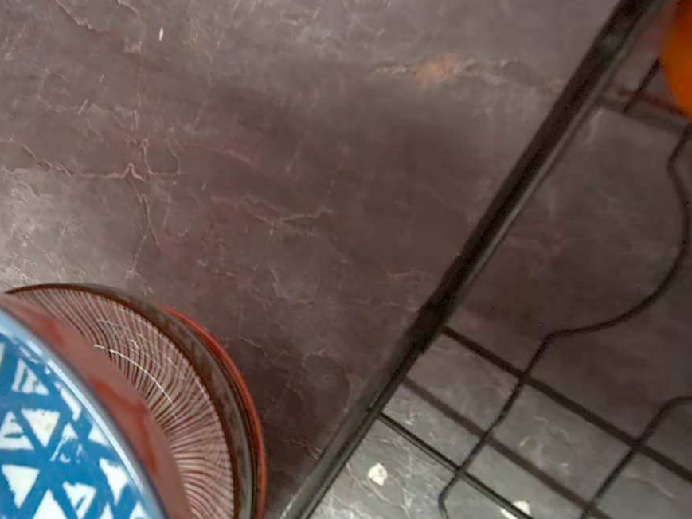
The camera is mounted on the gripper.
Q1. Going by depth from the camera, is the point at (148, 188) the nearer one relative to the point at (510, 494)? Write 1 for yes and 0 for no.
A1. 0

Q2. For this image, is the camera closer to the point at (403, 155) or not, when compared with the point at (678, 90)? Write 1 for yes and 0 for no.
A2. 0

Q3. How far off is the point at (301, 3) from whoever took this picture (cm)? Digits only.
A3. 27.5

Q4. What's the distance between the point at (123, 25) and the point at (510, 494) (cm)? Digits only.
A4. 28.3

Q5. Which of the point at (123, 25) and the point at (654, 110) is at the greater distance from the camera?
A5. point at (123, 25)

